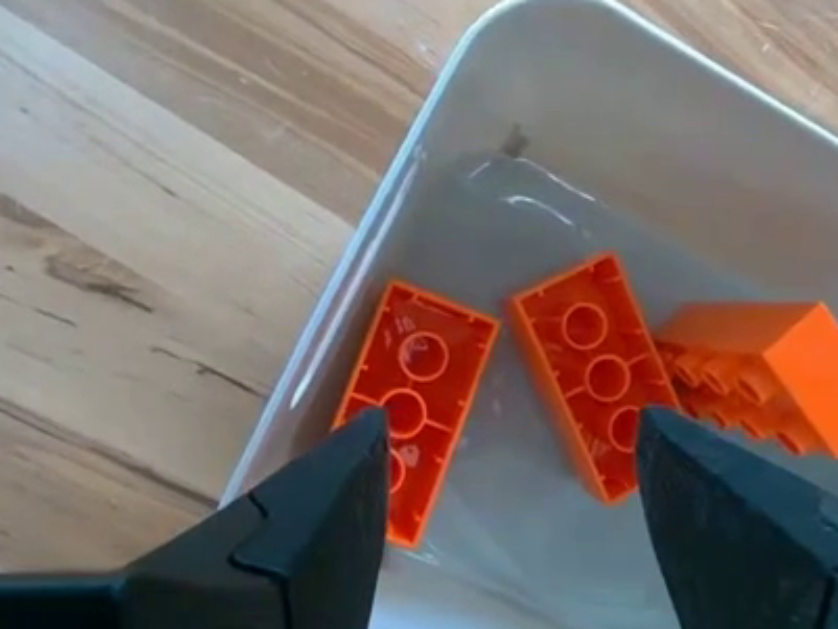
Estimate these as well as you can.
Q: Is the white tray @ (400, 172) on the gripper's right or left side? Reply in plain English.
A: To reach the white tray @ (400, 172), the hand has to go left.
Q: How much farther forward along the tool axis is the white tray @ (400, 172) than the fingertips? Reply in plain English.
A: The gripper's remaining advance to be level with the white tray @ (400, 172) is 3.0cm.
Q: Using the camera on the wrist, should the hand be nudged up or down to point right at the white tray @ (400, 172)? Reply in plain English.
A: To point straight at the white tray @ (400, 172), the robot's hand shifts in its camera picture up.
